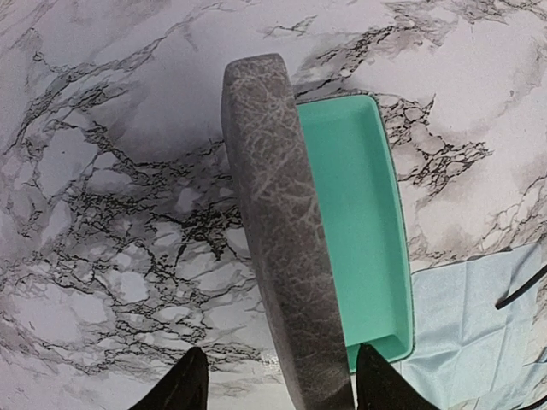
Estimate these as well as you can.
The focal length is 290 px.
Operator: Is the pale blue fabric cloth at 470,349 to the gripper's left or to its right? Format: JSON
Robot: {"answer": "right"}
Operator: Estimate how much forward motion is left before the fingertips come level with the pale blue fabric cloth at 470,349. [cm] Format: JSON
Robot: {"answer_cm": 5}
